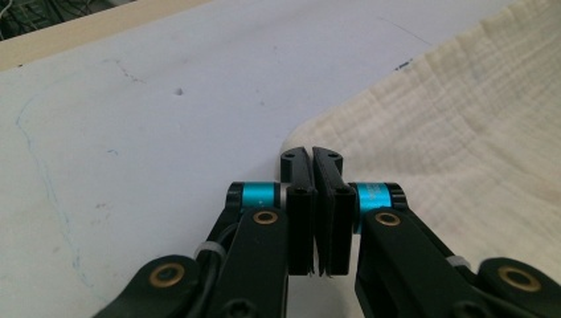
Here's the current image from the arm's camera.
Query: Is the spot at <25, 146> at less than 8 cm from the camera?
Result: No.
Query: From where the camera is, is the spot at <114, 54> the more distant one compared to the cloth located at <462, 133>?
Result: Yes.
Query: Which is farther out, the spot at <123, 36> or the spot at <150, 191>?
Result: That's the spot at <123, 36>.
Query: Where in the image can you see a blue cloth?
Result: I don't see the blue cloth anywhere in the frame.
